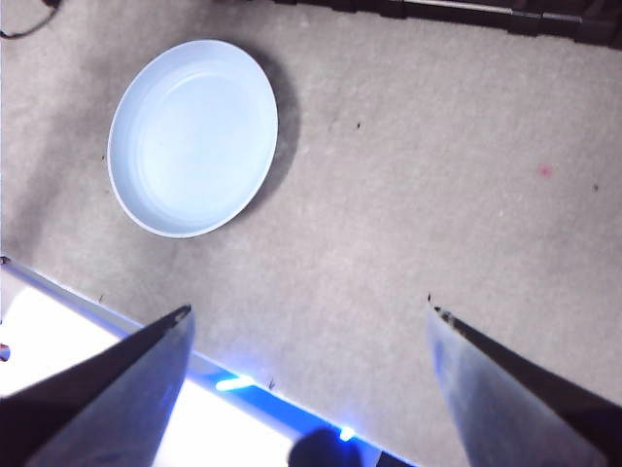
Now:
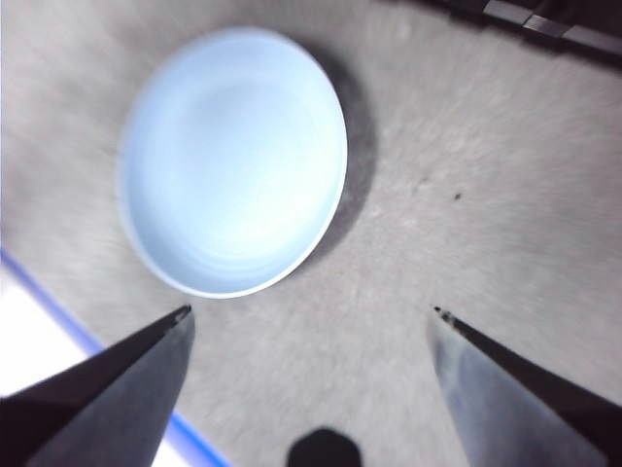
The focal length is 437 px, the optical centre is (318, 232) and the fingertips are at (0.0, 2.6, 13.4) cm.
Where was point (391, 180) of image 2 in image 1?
[312, 125]
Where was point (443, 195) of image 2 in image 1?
[349, 126]
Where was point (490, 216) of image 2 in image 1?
[381, 132]
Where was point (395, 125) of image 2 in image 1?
[308, 88]
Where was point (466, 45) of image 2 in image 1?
[347, 24]
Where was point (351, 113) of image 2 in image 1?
[277, 85]
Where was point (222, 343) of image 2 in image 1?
[208, 277]
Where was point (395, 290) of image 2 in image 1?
[328, 200]
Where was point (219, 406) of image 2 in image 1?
[213, 323]
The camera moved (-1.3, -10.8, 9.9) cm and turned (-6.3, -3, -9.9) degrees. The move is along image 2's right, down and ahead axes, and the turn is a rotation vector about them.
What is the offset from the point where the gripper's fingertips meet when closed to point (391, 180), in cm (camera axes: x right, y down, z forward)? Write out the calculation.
In image 1: (312, 125)
Lens distortion: small
Without the rotation = (312, 125) rotated by (6.3, 3, 9.9) degrees = (358, 75)
Shift in y = 75 - 180 = -105 px
Pixels from centre = 75 - 232 = -157 px
Depth = (focal length * move down - pixels from centre * move ahead) / shift = (437 * (-10.8) - (-157) * 9.9) / (-105) = (-4719.6 - (-1554.3)) / (-105) = -3165.3 / (-105) = 30.1 cm
Right of the camera = (x - centre x) * depth / focal length = (391 - 318) * 30.1 / 437 = 5.0 cm
Down from the camera = (y - centre y) * depth / focal length = (180 - 232) * 30.1 / 437 = -3.6 cm
From the fingertips = (right, down, depth) - fingertips = (5.0, -3.6, 30.1) - (0.0, 2.6, 13.4) = (5.0, -6.2, 16.7) cm
Between the fingers? no
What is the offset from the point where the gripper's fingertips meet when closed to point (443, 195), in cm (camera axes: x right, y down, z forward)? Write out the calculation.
In image 1: (349, 126)
Lens distortion: small
Without the rotation = (349, 126) rotated by (6.3, 3, 9.9) degrees = (396, 82)
Shift in y = 82 - 195 = -113 px
Pixels from centre = 82 - 232 = -150 px
Depth = (focal length * move down - pixels from centre * move ahead) / shift = (437 * (-10.8) - (-150) * 9.9) / (-113) = (-4719.6 - (-1485)) / (-113) = -3234.6 / (-113) = 28.6 cm
Right of the camera = (x - centre x) * depth / focal length = (443 - 318) * 28.6 / 437 = 8.2 cm
Down from the camera = (y - centre y) * depth / focal length = (195 - 232) * 28.6 / 437 = -2.4 cm
From the fingertips = (right, down, depth) - fingertips = (8.2, -2.4, 28.6) - (0.0, 2.6, 13.4) = (8.2, -5.0, 15.2) cm
Between the fingers? no
